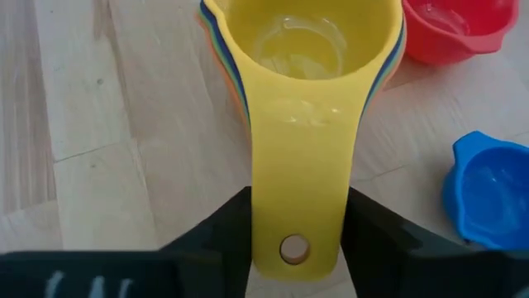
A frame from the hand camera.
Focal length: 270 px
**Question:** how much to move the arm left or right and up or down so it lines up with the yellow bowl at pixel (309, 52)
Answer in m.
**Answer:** right by 0.008, then up by 0.055

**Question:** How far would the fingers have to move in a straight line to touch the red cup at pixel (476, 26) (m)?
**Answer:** 0.144

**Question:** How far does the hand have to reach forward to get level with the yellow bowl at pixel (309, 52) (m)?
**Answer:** 0.025

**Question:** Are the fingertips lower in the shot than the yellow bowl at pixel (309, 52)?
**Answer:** yes

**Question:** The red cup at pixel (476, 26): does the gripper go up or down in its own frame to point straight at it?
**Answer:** up

